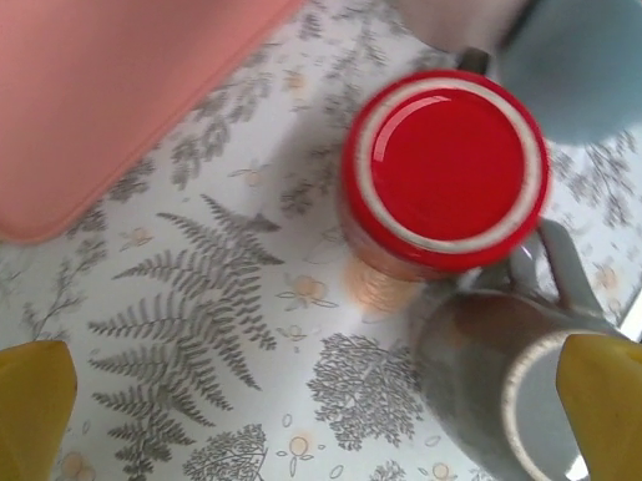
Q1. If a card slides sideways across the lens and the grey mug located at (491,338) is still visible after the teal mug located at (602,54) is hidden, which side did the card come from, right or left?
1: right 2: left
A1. 1

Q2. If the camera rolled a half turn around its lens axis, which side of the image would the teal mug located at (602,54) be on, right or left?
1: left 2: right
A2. 1

